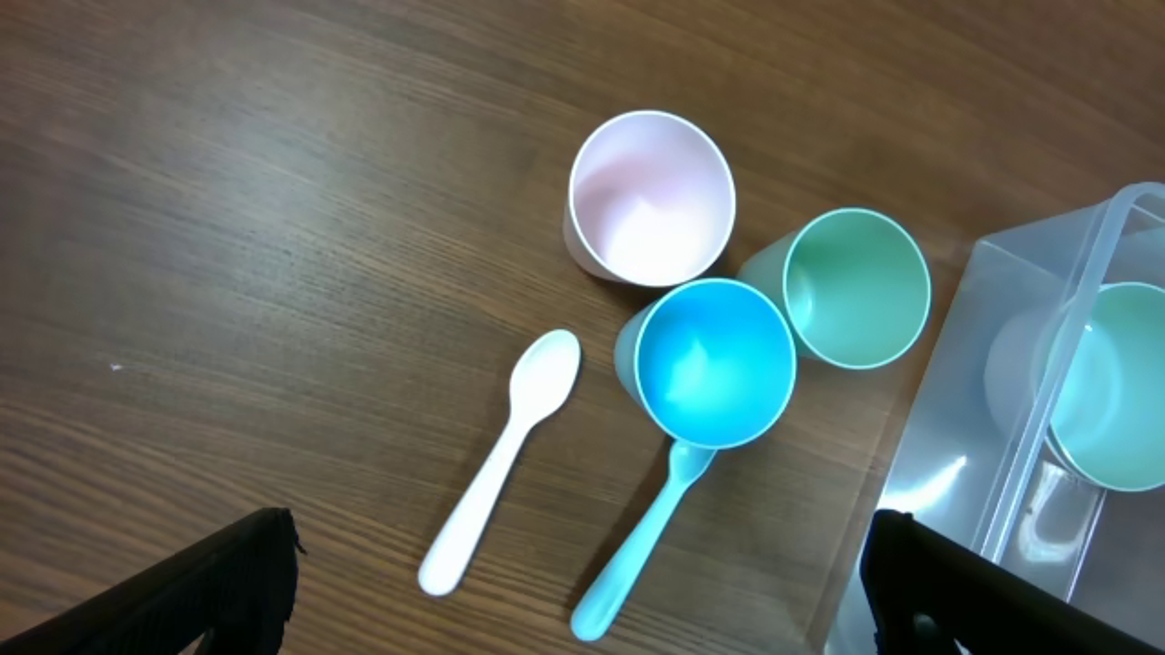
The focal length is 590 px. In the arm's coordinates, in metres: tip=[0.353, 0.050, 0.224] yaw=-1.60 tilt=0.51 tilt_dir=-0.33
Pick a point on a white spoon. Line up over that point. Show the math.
White spoon: pixel (543, 375)
Spot straight below the gripper: (511, 403)
Error right in the image ≈ 0.017 m
Error up in the image ≈ 0.015 m
Image right, in the arm's axes = (cos(yaw), sin(yaw)) = (cos(-1.60), sin(-1.60)) = (-0.029, -1.000)
Image up, in the arm's axes = (-sin(yaw), cos(yaw)) = (1.000, -0.029)
Move = error right × image right + error up × image up = 0.017 × (-0.029, -1.000) + 0.015 × (1.000, -0.029) = (0.015, -0.017) m
New position = tip + move = (0.353, 0.050) + (0.015, -0.017) = (0.368, 0.033) m
Distance to move = √(0.015² + (-0.017)²) = 0.023 m
Lined up before moving (within 0.02 m)? 0.023 ≥ 0.02, so no
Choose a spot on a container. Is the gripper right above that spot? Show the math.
Container: pixel (980, 481)
Spot straight below the gripper: (511, 403)
Error right in the image ≈ 0.231 m
Error up in the image ≈ -0.034 m
Image right, in the arm's axes = (cos(yaw), sin(yaw)) = (cos(-1.60), sin(-1.60)) = (-0.029, -1.000)
Image up, in the arm's axes = (-sin(yaw), cos(yaw)) = (1.000, -0.029)
Move = error right × image right + error up × image up = 0.231 × (-0.029, -1.000) + (-0.034) × (1.000, -0.029) = (-0.041, -0.230) m
New position = tip + move = (0.353, 0.050) + (-0.041, -0.230) = (0.312, -0.180) m
Distance to move = √((-0.041)² + (-0.230)²) = 0.234 m
Lined up (within 0.02 m)? 0.234 ≥ 0.02, so no
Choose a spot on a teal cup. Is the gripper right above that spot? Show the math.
Teal cup: pixel (1105, 439)
Spot straight below the gripper: (511, 403)
Error right in the image ≈ 0.371 m
Error up in the image ≈ -0.023 m
Image right, in the arm's axes = (cos(yaw), sin(yaw)) = (cos(-1.60), sin(-1.60)) = (-0.029, -1.000)
Image up, in the arm's axes = (-sin(yaw), cos(yaw)) = (1.000, -0.029)
Move = error right × image right + error up × image up = 0.371 × (-0.029, -1.000) + (-0.023) × (1.000, -0.029) = (-0.034, -0.370) m
New position = tip + move = (0.353, 0.050) + (-0.034, -0.370) = (0.319, -0.320) m
Distance to move = √((-0.034)² + (-0.370)²) = 0.372 m
Lined up (within 0.02 m)? 0.372 ≥ 0.02, so no
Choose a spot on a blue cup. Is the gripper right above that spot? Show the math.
Blue cup: pixel (705, 352)
Spot straight below the gripper: (511, 403)
Error right in the image ≈ 0.108 m
Error up in the image ≈ 0.029 m
Image right, in the arm's axes = (cos(yaw), sin(yaw)) = (cos(-1.60), sin(-1.60)) = (-0.029, -1.000)
Image up, in the arm's axes = (-sin(yaw), cos(yaw)) = (1.000, -0.029)
Move = error right × image right + error up × image up = 0.108 × (-0.029, -1.000) + 0.029 × (1.000, -0.029) = (0.026, -0.109) m
New position = tip + move = (0.353, 0.050) + (0.026, -0.109) = (0.379, -0.059) m
Distance to move = √(0.026² + (-0.109)²) = 0.112 m
Lined up (within 0.02 m)? 0.112 ≥ 0.02, so no
